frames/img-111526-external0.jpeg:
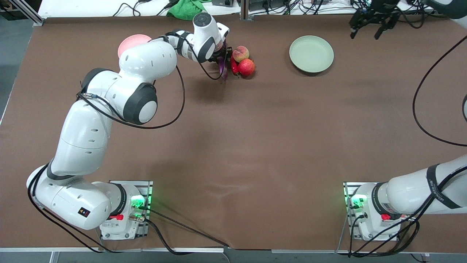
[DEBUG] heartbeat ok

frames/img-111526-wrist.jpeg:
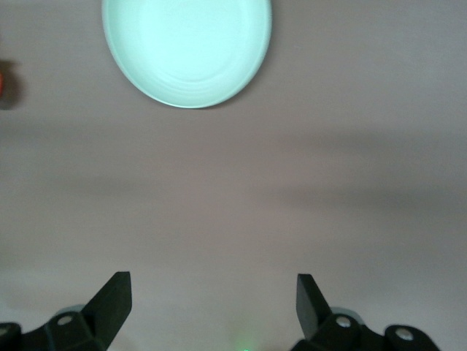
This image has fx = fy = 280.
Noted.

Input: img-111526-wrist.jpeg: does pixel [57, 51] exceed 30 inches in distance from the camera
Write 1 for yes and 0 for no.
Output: 0
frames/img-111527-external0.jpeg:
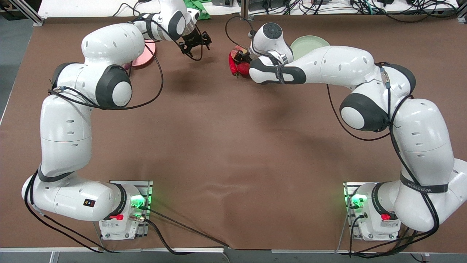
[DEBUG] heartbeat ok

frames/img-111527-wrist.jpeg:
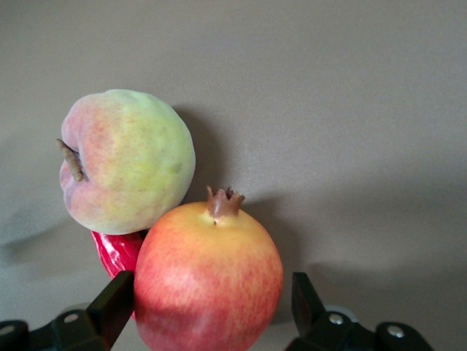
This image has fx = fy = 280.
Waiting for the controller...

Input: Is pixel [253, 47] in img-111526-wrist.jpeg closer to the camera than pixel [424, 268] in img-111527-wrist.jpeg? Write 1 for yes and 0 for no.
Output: 0
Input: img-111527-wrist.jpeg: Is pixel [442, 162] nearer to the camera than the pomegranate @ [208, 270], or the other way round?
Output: The pomegranate @ [208, 270].
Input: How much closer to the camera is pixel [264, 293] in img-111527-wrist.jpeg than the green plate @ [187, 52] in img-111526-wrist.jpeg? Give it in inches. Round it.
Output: 11 inches.
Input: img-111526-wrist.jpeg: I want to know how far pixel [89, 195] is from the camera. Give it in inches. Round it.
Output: 20 inches.
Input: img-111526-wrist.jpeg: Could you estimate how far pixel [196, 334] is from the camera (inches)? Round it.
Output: 24 inches.
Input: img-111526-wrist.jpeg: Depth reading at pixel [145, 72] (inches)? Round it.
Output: 17 inches.
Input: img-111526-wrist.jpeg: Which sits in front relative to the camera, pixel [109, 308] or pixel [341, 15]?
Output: Pixel [109, 308].
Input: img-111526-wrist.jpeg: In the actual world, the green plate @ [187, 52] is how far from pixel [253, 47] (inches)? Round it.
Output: 4 inches.
